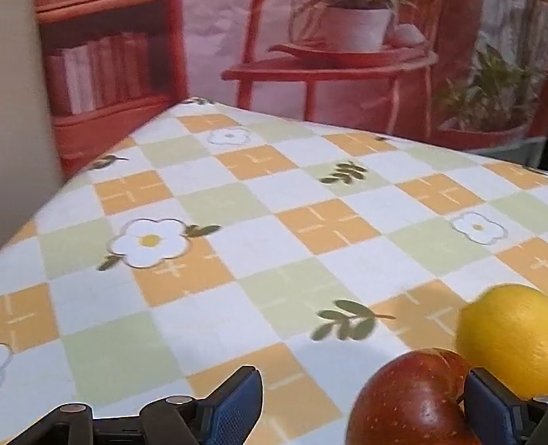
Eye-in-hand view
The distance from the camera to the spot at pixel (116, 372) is 23.4 centimetres.
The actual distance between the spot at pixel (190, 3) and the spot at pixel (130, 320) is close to 55.8 centimetres.
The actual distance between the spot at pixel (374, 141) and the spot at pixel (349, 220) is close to 15.5 centimetres.
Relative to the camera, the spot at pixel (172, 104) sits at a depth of 74.1 centimetres.
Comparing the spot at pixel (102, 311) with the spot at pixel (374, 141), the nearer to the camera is the spot at pixel (102, 311).
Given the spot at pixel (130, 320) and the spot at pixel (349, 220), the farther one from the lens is the spot at pixel (349, 220).
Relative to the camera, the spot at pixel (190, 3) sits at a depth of 67.1 centimetres.
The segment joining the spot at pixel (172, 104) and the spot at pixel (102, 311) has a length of 52.9 centimetres.
